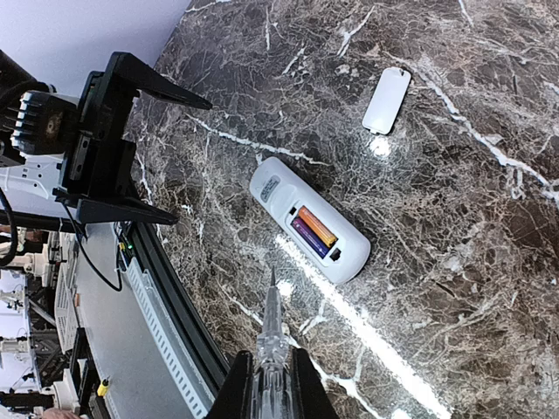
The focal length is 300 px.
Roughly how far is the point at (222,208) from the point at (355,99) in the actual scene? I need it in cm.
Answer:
19.5
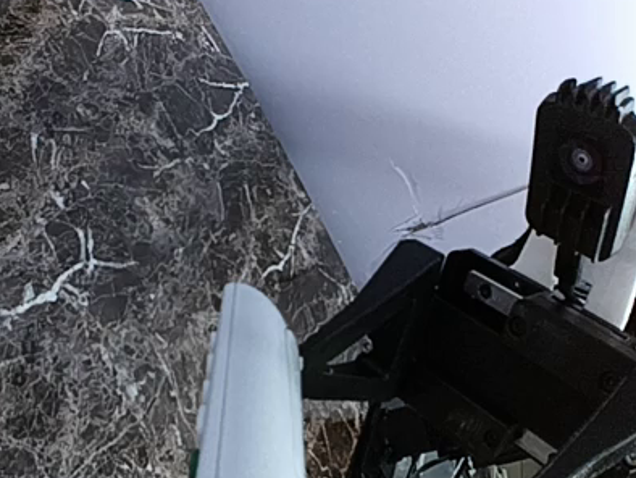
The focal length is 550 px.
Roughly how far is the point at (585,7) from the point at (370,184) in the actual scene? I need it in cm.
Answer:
38.0
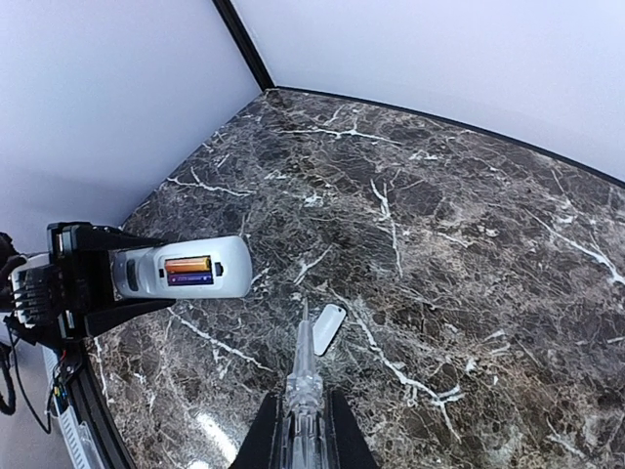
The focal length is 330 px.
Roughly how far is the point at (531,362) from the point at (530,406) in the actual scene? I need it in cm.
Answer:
4.5
